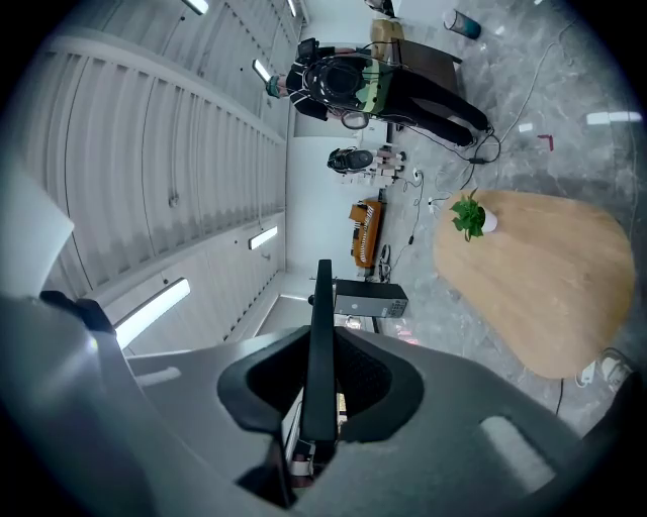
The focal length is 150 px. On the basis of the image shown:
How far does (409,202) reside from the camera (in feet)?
7.009

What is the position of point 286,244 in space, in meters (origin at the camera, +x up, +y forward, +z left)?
(0.277, 4.557, 1.140)

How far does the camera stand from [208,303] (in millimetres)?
1889

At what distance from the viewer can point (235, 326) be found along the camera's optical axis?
8.385 ft

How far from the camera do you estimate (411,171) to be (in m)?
2.045

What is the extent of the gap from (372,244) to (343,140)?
9.017 ft

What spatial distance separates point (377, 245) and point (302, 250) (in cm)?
216.7

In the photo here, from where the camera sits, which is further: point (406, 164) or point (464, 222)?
point (406, 164)

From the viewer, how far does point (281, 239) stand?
4.350 m

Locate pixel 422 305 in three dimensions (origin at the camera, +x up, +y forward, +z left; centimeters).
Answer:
(-60.7, 156.4, -115.1)

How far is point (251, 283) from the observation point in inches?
122.78

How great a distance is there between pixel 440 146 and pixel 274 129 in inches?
134.17

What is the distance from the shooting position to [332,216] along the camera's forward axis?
4102 mm

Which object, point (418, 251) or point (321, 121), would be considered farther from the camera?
point (321, 121)

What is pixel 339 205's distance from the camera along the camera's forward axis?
3.962m

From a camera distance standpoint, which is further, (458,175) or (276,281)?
(276,281)

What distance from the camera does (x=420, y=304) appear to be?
1.606 meters

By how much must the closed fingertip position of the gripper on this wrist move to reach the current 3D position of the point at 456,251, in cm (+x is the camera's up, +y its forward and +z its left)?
(6.3, 55.0, -70.5)

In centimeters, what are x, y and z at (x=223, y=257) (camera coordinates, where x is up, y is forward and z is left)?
(-6.5, 217.8, 159.5)

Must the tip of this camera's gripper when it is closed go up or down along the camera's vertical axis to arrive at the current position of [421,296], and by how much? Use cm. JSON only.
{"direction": "down", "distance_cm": 45.6}

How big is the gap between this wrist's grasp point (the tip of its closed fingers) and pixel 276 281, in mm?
4342

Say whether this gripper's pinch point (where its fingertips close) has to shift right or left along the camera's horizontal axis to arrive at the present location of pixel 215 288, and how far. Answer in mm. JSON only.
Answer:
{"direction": "left", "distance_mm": 1662}

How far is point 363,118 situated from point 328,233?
3531 mm

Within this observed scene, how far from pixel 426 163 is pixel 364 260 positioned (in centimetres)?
259.1

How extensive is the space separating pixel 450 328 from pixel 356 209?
3.323 meters

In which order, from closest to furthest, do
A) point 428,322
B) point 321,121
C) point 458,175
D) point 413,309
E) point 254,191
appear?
point 458,175, point 428,322, point 413,309, point 254,191, point 321,121

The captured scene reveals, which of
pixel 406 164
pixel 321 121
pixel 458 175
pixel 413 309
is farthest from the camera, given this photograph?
pixel 321 121
